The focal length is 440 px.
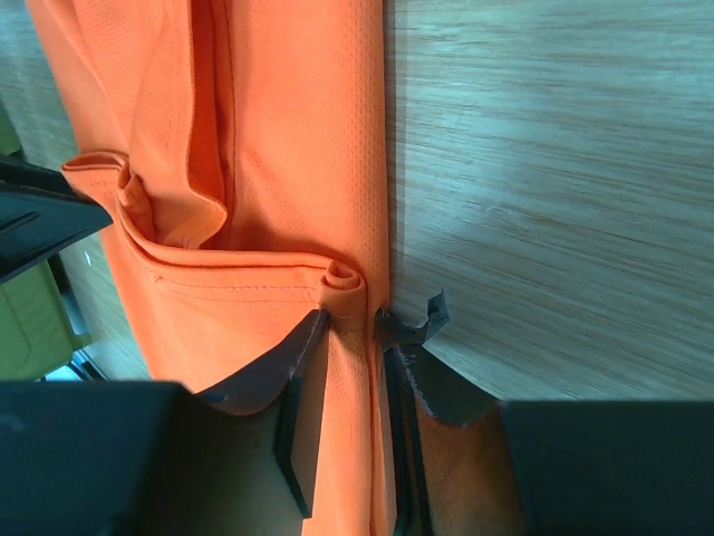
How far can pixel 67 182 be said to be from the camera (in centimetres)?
25.4

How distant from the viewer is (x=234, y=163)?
6.59 inches

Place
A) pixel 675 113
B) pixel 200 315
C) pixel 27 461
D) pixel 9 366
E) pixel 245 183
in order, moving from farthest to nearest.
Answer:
pixel 9 366
pixel 200 315
pixel 245 183
pixel 675 113
pixel 27 461

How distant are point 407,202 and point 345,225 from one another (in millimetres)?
22

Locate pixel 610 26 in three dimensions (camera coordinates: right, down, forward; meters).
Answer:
(0.046, -0.044, 0.079)

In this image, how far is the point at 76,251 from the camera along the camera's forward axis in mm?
427

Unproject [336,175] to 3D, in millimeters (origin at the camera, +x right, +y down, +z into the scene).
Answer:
(-7, -28, 134)

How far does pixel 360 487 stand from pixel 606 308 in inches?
4.84

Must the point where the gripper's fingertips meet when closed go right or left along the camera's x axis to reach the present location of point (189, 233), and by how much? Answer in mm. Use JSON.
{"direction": "left", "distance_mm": 70}

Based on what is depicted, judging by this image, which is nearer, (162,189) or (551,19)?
(551,19)

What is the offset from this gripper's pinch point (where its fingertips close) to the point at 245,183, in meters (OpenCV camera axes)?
(-0.040, -0.050, 0.017)

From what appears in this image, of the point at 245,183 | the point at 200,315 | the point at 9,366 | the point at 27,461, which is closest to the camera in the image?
the point at 27,461

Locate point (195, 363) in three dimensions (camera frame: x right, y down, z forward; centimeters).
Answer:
(-9.2, 5.4, 24.5)

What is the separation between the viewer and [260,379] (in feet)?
0.280

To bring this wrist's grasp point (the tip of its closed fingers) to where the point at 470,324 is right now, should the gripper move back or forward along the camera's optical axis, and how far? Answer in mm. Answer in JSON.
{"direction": "back", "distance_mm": 20}

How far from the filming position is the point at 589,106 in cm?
8.7

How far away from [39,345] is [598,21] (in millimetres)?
605

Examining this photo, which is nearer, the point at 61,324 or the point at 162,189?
the point at 162,189

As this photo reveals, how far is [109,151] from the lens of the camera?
0.766ft

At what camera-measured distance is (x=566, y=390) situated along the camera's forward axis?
11.6 centimetres

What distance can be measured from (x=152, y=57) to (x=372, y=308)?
12.2 cm

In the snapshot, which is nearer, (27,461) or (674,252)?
(27,461)

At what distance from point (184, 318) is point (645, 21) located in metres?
0.214

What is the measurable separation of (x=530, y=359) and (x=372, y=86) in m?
0.085

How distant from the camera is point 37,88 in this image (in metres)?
0.316

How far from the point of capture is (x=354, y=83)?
118 mm

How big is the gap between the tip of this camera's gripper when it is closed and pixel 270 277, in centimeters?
3.6
